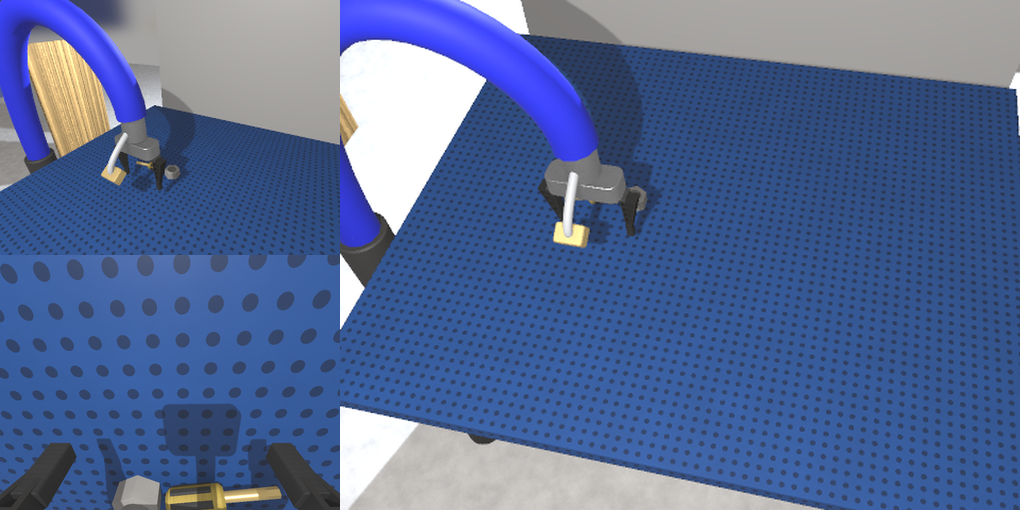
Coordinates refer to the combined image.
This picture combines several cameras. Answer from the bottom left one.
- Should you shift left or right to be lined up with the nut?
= left
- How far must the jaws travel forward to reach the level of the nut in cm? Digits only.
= 1.3
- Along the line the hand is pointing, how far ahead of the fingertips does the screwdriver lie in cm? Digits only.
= 1.0
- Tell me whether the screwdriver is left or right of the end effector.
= right
